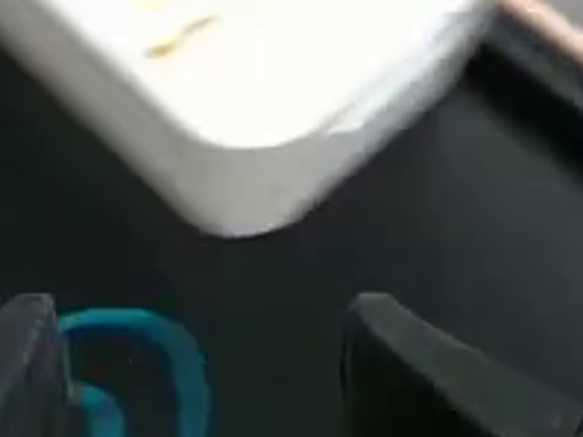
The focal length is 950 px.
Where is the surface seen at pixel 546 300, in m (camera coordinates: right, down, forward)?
(0.085, 0.028, 0.347)

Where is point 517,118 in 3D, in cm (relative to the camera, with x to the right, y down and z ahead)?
(8.3, -3.8, 37.7)

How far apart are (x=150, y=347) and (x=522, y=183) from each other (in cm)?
14.8

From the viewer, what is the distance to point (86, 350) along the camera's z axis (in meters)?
0.323

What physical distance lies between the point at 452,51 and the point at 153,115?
10.8cm

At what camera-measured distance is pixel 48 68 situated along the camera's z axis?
357mm

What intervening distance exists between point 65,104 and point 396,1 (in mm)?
133

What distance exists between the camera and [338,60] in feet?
1.229

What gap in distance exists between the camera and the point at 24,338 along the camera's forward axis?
0.287 feet

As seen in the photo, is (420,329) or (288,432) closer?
(420,329)

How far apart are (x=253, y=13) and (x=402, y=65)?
0.332ft

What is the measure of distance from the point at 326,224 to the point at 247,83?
0.063 meters

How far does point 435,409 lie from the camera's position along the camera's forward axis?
3.27 inches

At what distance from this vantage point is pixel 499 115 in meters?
0.378

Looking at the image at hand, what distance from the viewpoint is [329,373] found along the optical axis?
1.078 ft

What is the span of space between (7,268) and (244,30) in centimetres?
13.2

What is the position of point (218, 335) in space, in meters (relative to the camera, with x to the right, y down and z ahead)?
(-0.026, 0.040, 0.330)

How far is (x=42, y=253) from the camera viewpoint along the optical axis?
33.8 cm

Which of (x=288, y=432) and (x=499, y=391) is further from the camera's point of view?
(x=288, y=432)

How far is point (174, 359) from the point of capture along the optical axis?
324 mm
